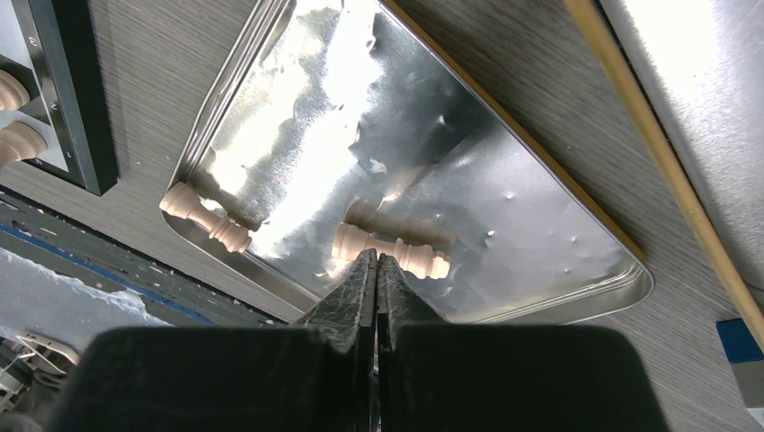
[request] Work out how far left or right the shiny silver tray seen at (346, 132) is from the claw. Measure in cm. Reply in plain English.
[reply] It's 1.2 cm to the left.
[request] Estimate how far from the lens the shiny silver tray seen at (346, 132) is. Measure in cm. Reply in plain English.
[reply] Looks like 15.4 cm.
